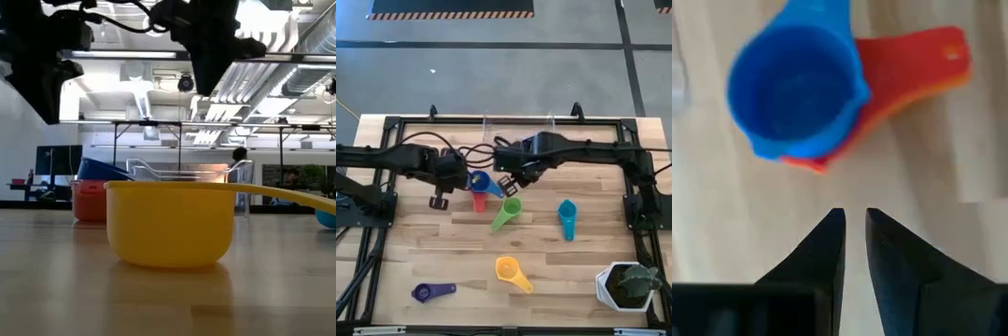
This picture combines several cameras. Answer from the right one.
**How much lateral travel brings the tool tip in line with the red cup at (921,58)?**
right: 4.2 cm

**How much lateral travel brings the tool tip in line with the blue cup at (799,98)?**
left: 3.0 cm

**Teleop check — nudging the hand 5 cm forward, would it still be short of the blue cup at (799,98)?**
yes

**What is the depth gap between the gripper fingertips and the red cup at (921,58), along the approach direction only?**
8.8 cm

